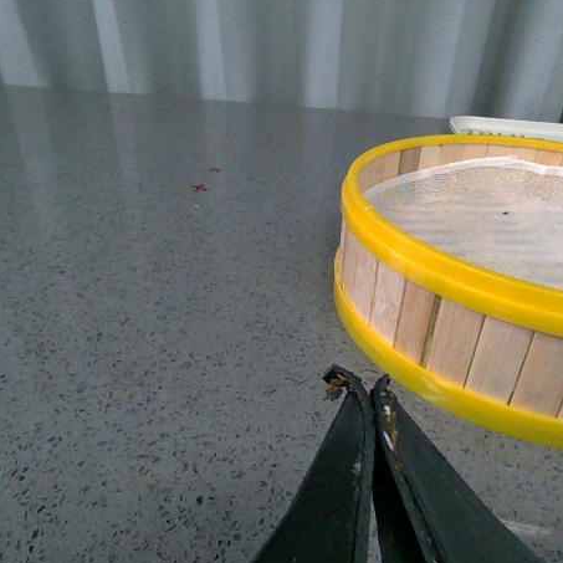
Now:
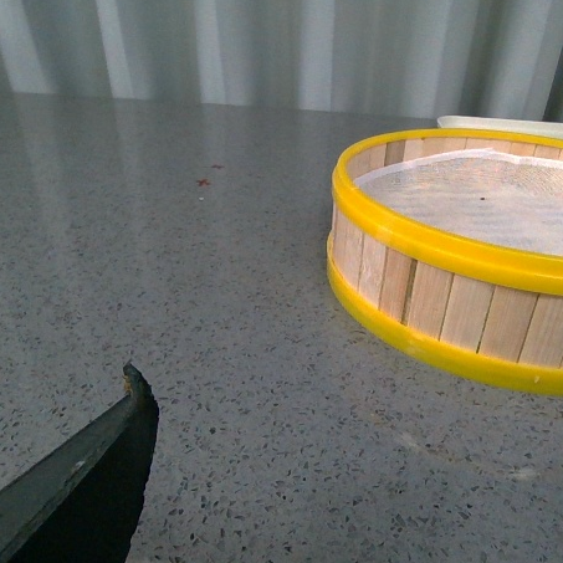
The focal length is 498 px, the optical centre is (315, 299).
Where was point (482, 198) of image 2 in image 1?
[505, 212]
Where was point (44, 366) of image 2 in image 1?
[7, 412]
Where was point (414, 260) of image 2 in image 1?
[438, 296]
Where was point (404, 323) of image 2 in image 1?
[423, 365]
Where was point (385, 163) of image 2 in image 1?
[399, 172]
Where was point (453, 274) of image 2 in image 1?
[484, 315]
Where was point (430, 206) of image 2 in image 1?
[448, 222]
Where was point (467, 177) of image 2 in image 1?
[488, 187]
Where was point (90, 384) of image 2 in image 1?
[58, 437]
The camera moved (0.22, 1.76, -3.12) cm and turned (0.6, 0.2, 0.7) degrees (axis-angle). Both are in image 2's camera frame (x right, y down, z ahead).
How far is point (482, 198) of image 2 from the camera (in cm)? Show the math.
Same point in image 1: (505, 212)
Lens distortion: small
Corrected for the turn = (505, 212) rotated by (-0.6, -0.2, -0.7) degrees = (502, 215)
Shift in x = 502 - 482 = 20 px
Pixels from centre = 502 - 315 = 187 px
Depth = (focal length * move right - pixels from centre * move ahead) / shift = (498 * 0.22 - 187 * (-3.12)) / 20 = (109.56 - (-583.44)) / 20 = 693 / 20 = 34.6 cm
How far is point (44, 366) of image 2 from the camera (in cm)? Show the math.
Same point in image 1: (7, 412)
Lens distortion: small
Corrected for the turn = (7, 412) rotated by (-0.6, -0.2, -0.7) degrees = (5, 422)
Shift in y = 422 - 366 = 56 px
Pixels from centre = 422 - 299 = 123 px
Depth = (focal length * move down - pixels from centre * move ahead) / shift = (498 * 1.76 - 123 * (-3.12)) / 56 = (876.48 - (-383.76)) / 56 = 1260.24 / 56 = 22.5 cm
